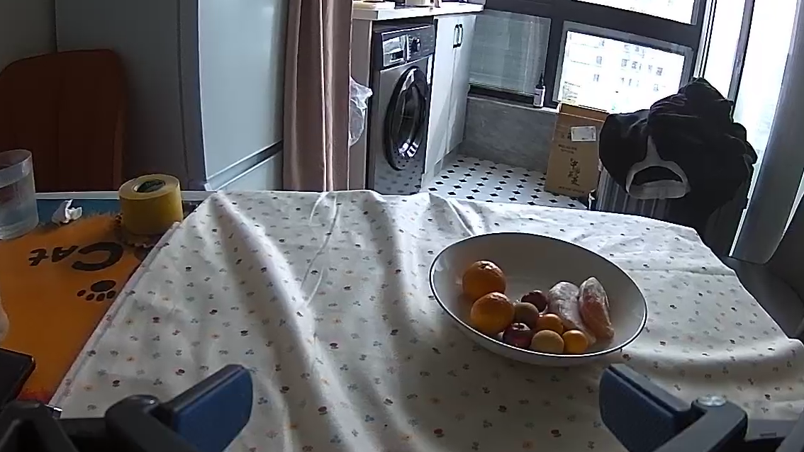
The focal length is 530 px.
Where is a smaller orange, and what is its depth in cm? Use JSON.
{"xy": [574, 338], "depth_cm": 43.9}
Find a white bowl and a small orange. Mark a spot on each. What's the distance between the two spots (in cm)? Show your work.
White bowl: at (534, 261), depth ≈ 55.6 cm
Small orange: at (483, 277), depth ≈ 49.3 cm
Offset across the image ≈ 6.3 cm
Depth offset = 55.6 - 49.3 = 6.3 cm
Total distance = √(offset across the image² + depth offset²) = √(6.3² + 6.3²) = 8.9 cm
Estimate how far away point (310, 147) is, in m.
1.421
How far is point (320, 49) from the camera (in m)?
1.306
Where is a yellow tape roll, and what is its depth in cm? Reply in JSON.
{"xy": [149, 200], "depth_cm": 56.5}
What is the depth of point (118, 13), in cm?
97.4
